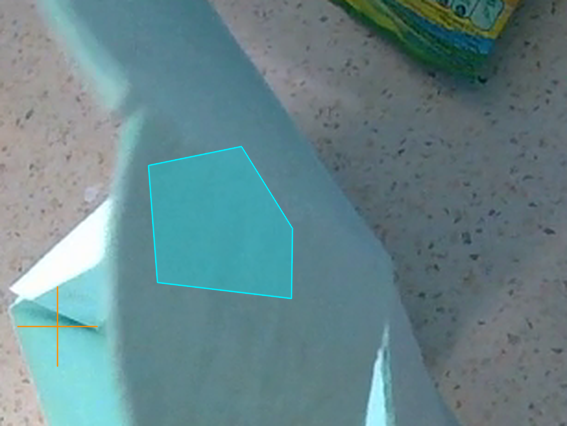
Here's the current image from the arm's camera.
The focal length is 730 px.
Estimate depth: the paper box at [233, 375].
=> 6.6 cm
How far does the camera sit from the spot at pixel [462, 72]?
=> 25.4 cm
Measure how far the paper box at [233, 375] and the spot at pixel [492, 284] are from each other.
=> 18.5 cm
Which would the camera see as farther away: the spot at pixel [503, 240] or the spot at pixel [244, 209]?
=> The spot at pixel [503, 240]
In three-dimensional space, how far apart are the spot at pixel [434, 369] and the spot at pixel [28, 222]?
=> 19.6 cm
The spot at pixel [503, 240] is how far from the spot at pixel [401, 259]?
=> 3.6 cm
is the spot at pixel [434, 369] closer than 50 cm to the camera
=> Yes
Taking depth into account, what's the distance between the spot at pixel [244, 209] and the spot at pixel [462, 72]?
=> 20.3 cm
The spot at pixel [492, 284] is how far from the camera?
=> 23.6 cm
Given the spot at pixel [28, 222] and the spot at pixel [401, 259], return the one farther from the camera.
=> The spot at pixel [28, 222]
